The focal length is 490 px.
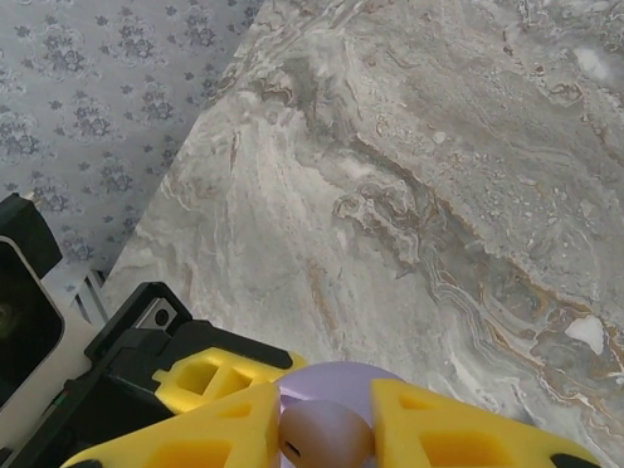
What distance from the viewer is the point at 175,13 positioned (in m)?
0.628

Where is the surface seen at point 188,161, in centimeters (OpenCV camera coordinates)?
(-15.9, -9.3, 62.9)

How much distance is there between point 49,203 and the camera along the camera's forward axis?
643 millimetres

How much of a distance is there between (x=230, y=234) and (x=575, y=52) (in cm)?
35.5

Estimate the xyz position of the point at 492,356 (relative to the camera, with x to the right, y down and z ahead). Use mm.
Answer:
(114, 78, 311)

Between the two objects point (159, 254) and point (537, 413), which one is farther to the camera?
point (159, 254)

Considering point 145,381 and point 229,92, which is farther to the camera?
point 229,92

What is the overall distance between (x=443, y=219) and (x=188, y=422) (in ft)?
1.023

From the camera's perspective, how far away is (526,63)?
354 millimetres

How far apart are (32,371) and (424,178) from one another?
31.2 cm

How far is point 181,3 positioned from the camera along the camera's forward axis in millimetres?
626

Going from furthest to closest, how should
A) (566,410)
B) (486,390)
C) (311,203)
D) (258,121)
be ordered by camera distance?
(258,121) → (311,203) → (486,390) → (566,410)

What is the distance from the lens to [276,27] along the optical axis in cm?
59.1

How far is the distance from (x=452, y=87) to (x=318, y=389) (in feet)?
1.125

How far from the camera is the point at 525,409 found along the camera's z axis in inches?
11.39

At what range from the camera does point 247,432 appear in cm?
7.2

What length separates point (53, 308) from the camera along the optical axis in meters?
0.131

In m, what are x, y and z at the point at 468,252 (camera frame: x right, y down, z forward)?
(0.109, 0.013, 0.341)

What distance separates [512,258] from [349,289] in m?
0.133

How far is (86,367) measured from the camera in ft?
0.535

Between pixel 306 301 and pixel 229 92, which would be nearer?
pixel 306 301

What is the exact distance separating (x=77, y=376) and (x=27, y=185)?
1.798 ft

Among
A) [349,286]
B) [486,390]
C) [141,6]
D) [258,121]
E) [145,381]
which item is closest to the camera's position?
[145,381]
